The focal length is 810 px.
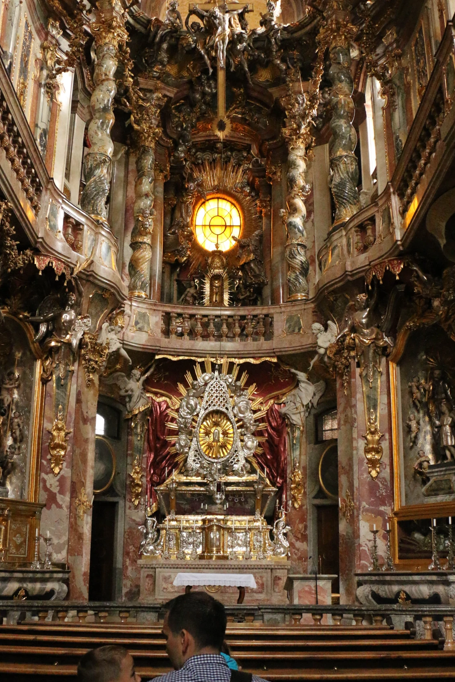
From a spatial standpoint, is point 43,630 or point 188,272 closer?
point 43,630

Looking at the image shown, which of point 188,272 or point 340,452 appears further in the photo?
point 188,272

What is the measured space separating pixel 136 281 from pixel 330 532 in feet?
24.2

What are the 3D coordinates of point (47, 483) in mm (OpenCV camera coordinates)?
(-3321, 2620, 14896)

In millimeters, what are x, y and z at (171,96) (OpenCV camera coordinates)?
(-1511, -6656, 21948)

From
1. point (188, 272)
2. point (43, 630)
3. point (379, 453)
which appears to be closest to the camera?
point (43, 630)

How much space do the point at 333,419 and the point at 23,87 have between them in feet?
33.6

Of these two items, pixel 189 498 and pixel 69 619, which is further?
pixel 189 498

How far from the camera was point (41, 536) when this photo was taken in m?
14.6

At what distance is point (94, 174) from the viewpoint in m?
17.3

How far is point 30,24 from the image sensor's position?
50.2ft

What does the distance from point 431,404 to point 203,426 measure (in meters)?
6.13

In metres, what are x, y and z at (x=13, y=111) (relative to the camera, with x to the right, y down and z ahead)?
(-3.19, -3.44, 12.06)

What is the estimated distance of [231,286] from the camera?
2179cm

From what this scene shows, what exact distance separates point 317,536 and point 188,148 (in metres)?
11.1

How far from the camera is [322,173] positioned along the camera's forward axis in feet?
67.8

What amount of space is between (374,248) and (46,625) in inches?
361

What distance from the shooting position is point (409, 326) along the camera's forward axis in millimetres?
14540

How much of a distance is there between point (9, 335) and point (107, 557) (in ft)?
21.1

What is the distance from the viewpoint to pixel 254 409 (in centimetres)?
1947

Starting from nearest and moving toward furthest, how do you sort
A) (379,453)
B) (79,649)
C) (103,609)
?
(79,649) → (103,609) → (379,453)

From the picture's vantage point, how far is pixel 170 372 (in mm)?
19795

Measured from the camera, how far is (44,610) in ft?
34.7
